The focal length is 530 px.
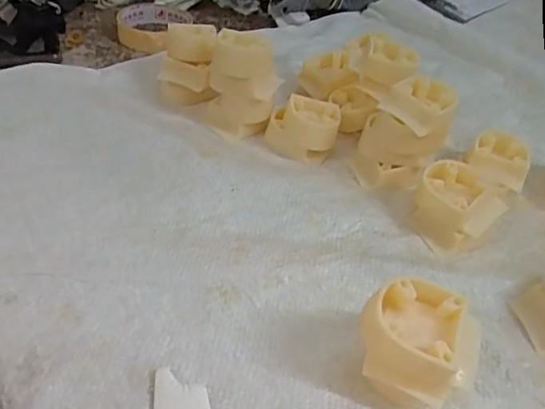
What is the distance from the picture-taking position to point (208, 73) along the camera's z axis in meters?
0.498

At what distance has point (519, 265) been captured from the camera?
15.41 inches

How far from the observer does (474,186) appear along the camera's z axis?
41.5 cm

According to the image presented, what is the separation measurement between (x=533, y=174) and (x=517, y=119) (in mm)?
99

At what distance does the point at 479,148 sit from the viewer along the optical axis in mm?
450

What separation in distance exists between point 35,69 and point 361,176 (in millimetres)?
319

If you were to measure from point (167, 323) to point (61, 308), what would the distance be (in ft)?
0.213

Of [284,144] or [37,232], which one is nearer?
[37,232]

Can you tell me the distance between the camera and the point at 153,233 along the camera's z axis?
0.376 m

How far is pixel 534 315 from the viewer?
35.0 cm

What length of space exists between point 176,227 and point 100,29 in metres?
0.354

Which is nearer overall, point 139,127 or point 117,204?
point 117,204

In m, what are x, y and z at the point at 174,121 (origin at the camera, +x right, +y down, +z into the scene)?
(-0.090, -0.076, 0.488)

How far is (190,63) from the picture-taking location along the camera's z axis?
1.643 ft

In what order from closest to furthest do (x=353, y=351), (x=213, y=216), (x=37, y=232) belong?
(x=353, y=351) < (x=37, y=232) < (x=213, y=216)

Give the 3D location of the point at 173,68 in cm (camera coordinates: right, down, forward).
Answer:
(-9.3, -12.9, 50.0)

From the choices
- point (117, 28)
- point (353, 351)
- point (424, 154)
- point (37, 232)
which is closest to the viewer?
point (353, 351)

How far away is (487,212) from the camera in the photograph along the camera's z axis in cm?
39.4

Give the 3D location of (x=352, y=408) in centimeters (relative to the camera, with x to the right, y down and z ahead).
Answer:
(4.5, 11.4, 29.5)

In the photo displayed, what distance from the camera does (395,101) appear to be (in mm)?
431

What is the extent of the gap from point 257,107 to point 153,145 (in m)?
0.099

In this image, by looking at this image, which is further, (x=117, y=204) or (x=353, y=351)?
(x=117, y=204)

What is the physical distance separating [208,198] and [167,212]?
0.034 metres
